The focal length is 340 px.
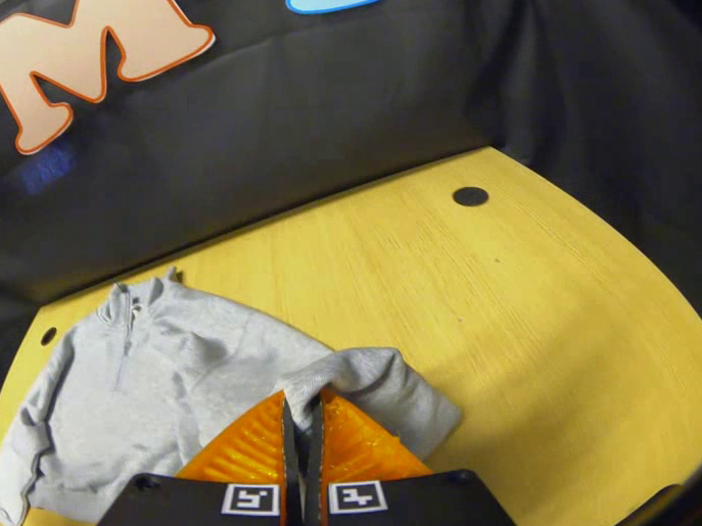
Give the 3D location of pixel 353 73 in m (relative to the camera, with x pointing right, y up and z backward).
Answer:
(0.015, 0.329, -0.426)

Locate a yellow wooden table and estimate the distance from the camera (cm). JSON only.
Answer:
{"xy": [516, 309], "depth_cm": 31.0}

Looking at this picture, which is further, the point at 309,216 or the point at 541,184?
the point at 309,216

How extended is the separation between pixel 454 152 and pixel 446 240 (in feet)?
0.85

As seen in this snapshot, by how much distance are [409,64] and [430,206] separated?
26.6cm

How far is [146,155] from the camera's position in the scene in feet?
1.40

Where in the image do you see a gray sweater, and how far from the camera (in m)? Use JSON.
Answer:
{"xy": [138, 382], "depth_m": 0.336}

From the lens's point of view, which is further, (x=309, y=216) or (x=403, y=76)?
(x=309, y=216)

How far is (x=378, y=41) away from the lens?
0.40 metres

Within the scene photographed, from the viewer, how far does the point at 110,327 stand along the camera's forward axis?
44.3 centimetres

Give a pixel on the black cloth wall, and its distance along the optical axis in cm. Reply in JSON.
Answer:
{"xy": [261, 137], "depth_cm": 46.3}

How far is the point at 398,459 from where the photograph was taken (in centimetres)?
8.5

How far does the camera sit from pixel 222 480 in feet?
0.22

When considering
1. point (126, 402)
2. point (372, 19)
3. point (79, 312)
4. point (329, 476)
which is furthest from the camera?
point (79, 312)

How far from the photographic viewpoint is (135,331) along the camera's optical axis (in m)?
0.43

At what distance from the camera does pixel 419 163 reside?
0.57 meters

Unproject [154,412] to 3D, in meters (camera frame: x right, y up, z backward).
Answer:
(-0.219, -0.200, -0.293)

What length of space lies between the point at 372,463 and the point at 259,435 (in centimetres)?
4.0

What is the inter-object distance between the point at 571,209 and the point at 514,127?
0.26 m

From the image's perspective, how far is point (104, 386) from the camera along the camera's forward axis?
0.34 m
